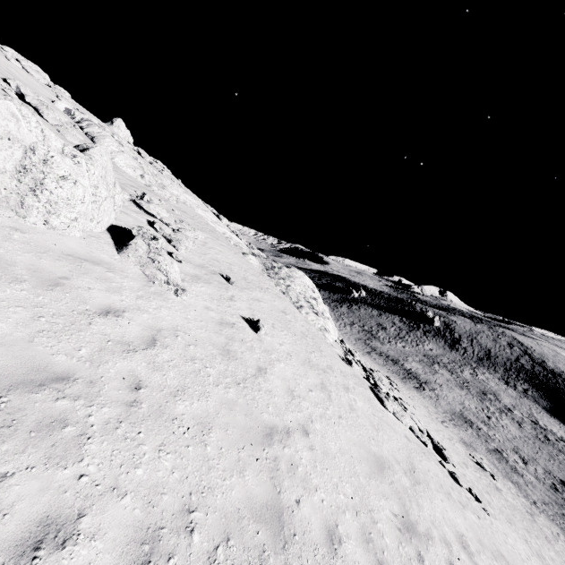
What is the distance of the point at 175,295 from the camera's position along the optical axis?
8.86m

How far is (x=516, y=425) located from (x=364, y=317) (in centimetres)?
3660

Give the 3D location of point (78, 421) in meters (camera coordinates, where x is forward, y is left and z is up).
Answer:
(3.95, 2.81, -1.91)

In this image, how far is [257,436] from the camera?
590 centimetres

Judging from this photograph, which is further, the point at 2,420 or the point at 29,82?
the point at 29,82

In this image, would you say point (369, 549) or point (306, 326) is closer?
point (369, 549)

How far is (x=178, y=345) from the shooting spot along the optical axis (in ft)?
22.5

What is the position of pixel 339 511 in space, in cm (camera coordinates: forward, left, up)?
(556, -111, -444)

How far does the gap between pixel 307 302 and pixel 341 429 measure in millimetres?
13988

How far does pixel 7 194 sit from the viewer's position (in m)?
6.63

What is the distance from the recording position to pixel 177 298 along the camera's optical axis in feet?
28.9

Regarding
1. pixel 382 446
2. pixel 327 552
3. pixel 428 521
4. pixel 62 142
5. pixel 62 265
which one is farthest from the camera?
pixel 382 446

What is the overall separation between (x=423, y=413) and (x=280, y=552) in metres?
31.0

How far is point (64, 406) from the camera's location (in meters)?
4.01

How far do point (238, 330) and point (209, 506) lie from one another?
5.89m

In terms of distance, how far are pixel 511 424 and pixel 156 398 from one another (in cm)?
5346

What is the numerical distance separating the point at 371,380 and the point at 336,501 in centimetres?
1210

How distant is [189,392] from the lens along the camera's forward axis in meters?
5.74

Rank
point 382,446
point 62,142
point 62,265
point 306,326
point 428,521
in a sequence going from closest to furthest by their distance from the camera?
point 62,265
point 428,521
point 62,142
point 382,446
point 306,326

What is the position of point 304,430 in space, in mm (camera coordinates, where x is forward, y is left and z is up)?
(7223, -563, -3721)

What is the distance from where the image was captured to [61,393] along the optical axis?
413 cm

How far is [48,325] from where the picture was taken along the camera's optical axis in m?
4.98

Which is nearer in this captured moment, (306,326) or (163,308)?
(163,308)
